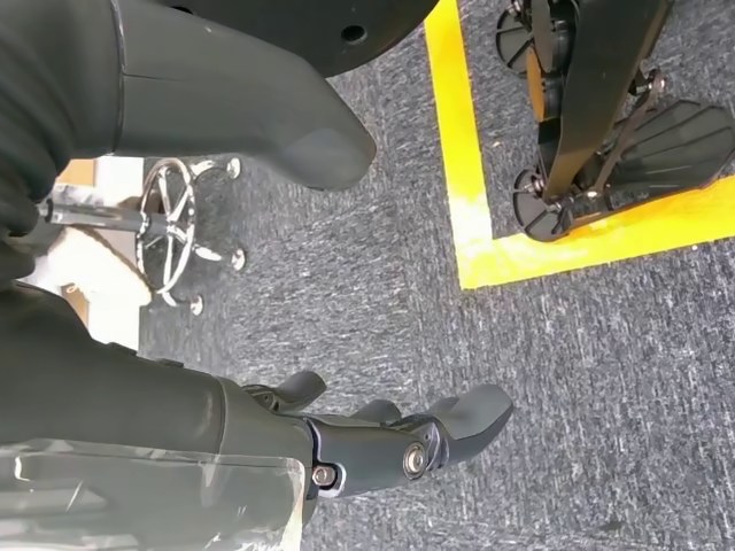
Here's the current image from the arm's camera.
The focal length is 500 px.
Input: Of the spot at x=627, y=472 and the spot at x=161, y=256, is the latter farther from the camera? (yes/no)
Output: Yes
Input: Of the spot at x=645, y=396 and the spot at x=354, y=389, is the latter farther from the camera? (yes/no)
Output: Yes
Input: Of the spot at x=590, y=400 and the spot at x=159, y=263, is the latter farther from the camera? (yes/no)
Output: Yes
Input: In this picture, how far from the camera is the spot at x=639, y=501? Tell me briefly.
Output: Roughly 49 centimetres.
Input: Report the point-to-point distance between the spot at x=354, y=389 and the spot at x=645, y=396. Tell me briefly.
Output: Estimated: 42 centimetres.
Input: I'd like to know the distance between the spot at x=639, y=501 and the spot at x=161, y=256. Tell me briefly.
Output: It's about 107 centimetres.
